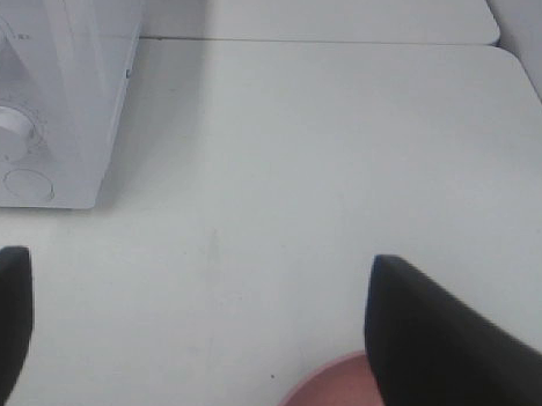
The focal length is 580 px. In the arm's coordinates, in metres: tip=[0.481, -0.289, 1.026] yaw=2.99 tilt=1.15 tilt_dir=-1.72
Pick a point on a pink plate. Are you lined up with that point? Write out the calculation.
Pink plate: at (335, 404)
Going straight down, the gripper lands: below the picture
Offset right in the picture ~ 0.085 m
Offset up in the picture ~ 0.075 m
Picture right, in the arm's axes = (cos(yaw), sin(yaw)) = (cos(2.99), sin(2.99)) = (-0.989, 0.151)
Picture up, in the arm's axes = (-sin(yaw), cos(yaw)) = (-0.151, -0.989)
Move = offset right * picture right + offset up * picture up = 0.085 * (-0.989, 0.151) + 0.075 * (-0.151, -0.989) = (-0.095, -0.061) m
Goal = tip + move = (0.481, -0.289) + (-0.095, -0.061) = (0.386, -0.350) m
Length of the move = sqrt((-0.095)**2 + (-0.061)**2) = 0.113 m
Lined up (within 0.02 m)? 0.113 >= 0.02, so no
